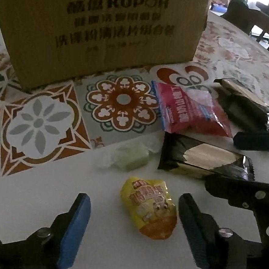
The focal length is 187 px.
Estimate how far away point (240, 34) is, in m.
0.358
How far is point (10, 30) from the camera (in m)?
0.116
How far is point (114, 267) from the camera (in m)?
0.107
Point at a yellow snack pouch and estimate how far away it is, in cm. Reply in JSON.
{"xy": [148, 210], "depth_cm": 11.5}
